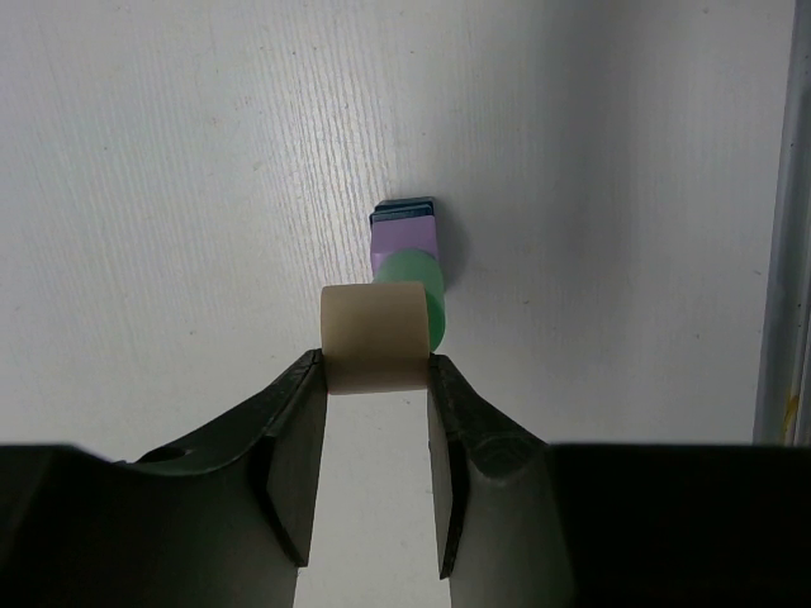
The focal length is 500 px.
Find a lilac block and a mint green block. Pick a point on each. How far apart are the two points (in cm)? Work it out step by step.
Lilac block: pixel (415, 233), depth ≈ 22.9 cm
Mint green block: pixel (407, 265), depth ≈ 20.9 cm
Offset across the image ≈ 1.7 cm
Depth offset = 22.9 - 20.9 = 2.0 cm
Distance = sqrt(offset across the image^2 + depth offset^2) = sqrt(1.7^2 + 2.0^2) = 2.6 cm
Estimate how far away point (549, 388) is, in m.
0.305
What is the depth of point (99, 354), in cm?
32.4
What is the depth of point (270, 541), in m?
0.084
